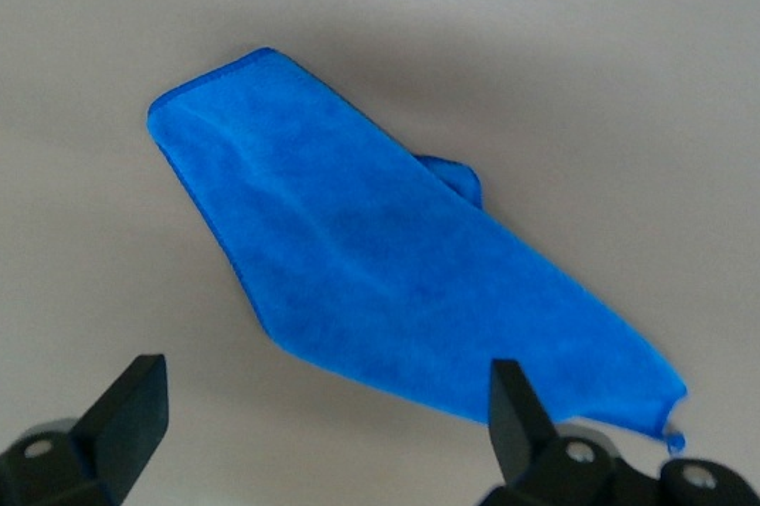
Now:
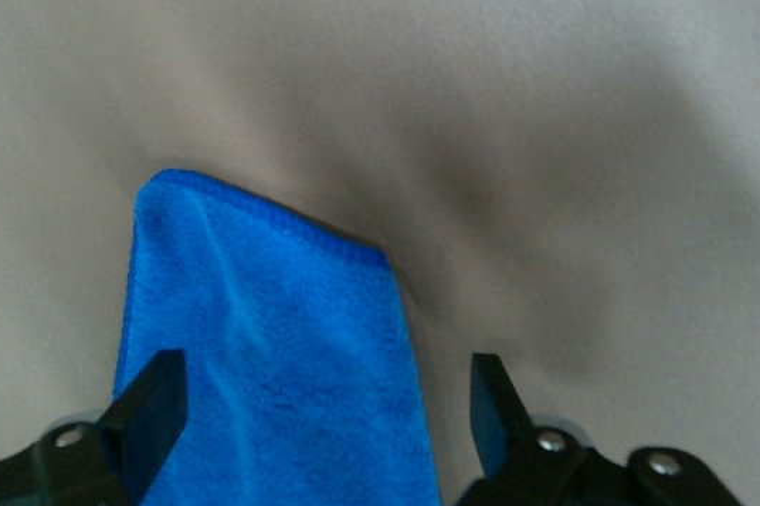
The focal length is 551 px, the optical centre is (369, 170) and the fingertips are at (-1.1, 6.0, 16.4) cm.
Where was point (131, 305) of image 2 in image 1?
[189, 188]
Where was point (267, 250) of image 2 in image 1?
[221, 92]
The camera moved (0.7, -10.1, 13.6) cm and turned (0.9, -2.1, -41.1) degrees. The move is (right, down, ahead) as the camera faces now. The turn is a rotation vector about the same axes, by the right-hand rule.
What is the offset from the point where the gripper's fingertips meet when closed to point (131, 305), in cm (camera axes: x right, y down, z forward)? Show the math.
Same point in image 1: (189, 188)
Lens distortion: small
Corrected for the turn = (189, 188) rotated by (-0.9, 2.1, 41.1) degrees = (239, 81)
Parallax in y = 81 - 305 = -224 px
Pixels from centre = 81 - 170 = -89 px
Depth = (focal length * move down - pixels from centre * move ahead) / parallax = (551 * (-10.1) - (-89) * 13.6) / (-224) = (-5565.1 - (-1210.4)) / (-224) = -4354.7 / (-224) = 19.4 cm
Right of the camera = (x - centre x) * depth / focal length = (131 - 369) * 19.4 / 551 = -8.4 cm
Down from the camera = (y - centre y) * depth / focal length = (305 - 170) * 19.4 / 551 = 4.8 cm
Offset = (right, down, depth) - fingertips = (-8.4, 4.8, 19.4) - (-1.1, 6.0, 16.4) = (-7.3, -1.2, 3.0) cm
Would closing now pinch that exact spot? no
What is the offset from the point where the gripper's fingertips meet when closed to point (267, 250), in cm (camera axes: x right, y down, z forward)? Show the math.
Same point in image 1: (221, 92)
Lens distortion: small
Corrected for the turn = (221, 92) rotated by (-0.9, 2.1, 41.1) degrees = (325, 30)
Parallax in y = 30 - 250 = -220 px
Pixels from centre = 30 - 170 = -140 px
Depth = (focal length * move down - pixels from centre * move ahead) / parallax = (551 * (-10.1) - (-140) * 13.6) / (-220) = (-5565.1 - (-1904)) / (-220) = -3661.1 / (-220) = 16.6 cm
Right of the camera = (x - centre x) * depth / focal length = (267 - 369) * 16.6 / 551 = -3.1 cm
Down from the camera = (y - centre y) * depth / focal length = (250 - 170) * 16.6 / 551 = 2.4 cm
Offset = (right, down, depth) - fingertips = (-3.1, 2.4, 16.6) - (-1.1, 6.0, 16.4) = (-2.0, -3.6, 0.2) cm
Would closing now pinch that exact spot? no
